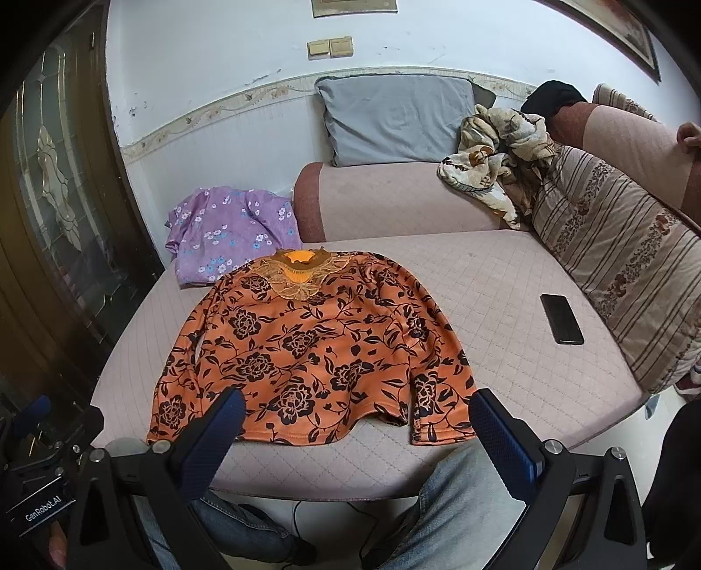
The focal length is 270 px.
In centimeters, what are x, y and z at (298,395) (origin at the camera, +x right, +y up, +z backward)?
(-8.7, -13.6, -40.5)

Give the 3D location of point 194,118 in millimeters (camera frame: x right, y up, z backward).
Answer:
(-685, 817, -792)

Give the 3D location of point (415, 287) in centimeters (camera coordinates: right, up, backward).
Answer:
(13.6, 4.7, -58.9)

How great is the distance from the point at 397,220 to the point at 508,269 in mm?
384

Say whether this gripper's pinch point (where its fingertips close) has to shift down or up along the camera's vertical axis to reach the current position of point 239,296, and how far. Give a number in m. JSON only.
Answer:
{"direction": "up", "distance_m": 0.065}

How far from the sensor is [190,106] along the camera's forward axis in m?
0.751

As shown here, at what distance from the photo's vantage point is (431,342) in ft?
1.561

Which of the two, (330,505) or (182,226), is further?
(182,226)

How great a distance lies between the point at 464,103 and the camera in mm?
730

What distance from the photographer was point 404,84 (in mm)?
708

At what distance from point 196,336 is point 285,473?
36.2cm

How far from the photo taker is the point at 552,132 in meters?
0.584

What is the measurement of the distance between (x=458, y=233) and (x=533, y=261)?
269 mm

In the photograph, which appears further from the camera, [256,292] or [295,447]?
[256,292]

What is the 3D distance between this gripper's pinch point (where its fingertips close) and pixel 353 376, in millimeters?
304

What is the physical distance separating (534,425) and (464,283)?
0.384m

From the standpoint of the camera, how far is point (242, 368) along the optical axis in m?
0.474

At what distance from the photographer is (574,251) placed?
581 millimetres

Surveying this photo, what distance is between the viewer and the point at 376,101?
74.5 cm

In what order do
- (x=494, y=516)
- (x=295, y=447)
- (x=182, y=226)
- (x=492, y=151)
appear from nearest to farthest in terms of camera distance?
(x=494, y=516) < (x=295, y=447) < (x=492, y=151) < (x=182, y=226)

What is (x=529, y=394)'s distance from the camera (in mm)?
379

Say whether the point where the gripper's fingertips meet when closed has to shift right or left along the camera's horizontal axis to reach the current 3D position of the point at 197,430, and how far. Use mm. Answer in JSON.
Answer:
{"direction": "left", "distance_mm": 55}

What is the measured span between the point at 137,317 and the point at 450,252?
98.6 cm

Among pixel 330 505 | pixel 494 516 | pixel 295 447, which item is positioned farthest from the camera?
pixel 330 505

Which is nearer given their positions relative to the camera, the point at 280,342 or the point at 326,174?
the point at 280,342

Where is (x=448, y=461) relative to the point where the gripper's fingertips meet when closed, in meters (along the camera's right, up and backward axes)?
(0.112, -0.146, -0.143)

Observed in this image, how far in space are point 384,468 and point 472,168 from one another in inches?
35.43
